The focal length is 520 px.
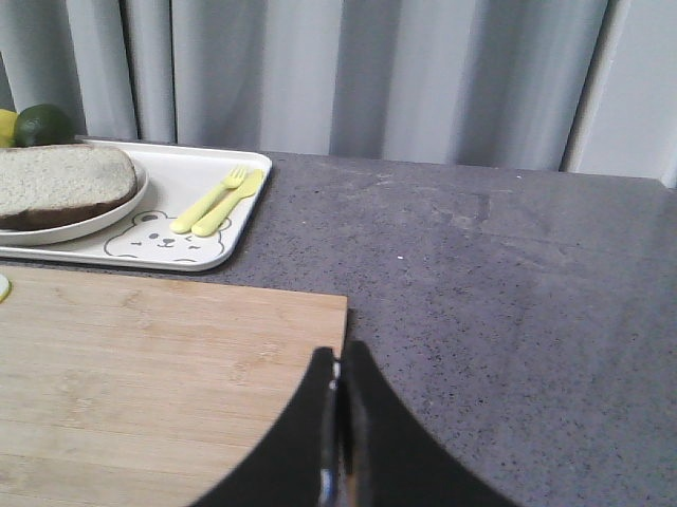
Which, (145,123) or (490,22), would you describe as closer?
(490,22)

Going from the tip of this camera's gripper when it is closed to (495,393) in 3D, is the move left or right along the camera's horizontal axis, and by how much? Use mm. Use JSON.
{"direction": "right", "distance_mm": 112}

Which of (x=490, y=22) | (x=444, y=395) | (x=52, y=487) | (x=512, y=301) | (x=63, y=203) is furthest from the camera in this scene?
(x=490, y=22)

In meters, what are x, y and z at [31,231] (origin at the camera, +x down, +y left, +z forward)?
(-0.009, 0.276, 0.477)

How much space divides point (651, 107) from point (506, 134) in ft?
0.57

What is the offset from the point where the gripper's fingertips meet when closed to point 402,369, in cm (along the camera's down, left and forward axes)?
(6.4, -4.7, 27.4)

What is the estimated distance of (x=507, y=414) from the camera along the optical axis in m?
0.36

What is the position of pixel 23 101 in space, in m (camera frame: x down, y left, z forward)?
(-0.198, 0.442, 0.745)

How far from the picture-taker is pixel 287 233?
0.55 meters

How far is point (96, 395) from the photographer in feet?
1.11

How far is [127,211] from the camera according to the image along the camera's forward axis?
53.1cm

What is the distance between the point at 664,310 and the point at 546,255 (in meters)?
0.11

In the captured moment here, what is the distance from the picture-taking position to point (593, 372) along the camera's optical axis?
0.40 m

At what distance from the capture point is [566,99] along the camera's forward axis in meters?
0.68

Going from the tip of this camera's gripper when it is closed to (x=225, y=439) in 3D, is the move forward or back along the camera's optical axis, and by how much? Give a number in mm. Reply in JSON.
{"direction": "forward", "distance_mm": 196}

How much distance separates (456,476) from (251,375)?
1.008 ft

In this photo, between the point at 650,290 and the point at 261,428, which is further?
the point at 650,290

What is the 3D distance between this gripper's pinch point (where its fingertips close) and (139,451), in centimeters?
23.8

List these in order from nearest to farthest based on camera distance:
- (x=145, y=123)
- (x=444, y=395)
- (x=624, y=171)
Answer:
1. (x=444, y=395)
2. (x=624, y=171)
3. (x=145, y=123)

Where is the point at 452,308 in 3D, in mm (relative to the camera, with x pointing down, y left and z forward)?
(59, -102, 455)

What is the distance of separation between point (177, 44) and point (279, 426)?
69.8 cm

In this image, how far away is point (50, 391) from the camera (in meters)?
0.34

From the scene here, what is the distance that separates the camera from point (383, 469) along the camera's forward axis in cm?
6.8

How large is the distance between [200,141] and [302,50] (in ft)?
0.65

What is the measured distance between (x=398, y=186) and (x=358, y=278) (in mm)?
210

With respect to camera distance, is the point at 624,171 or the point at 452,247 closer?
the point at 452,247

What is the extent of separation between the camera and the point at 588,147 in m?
0.69
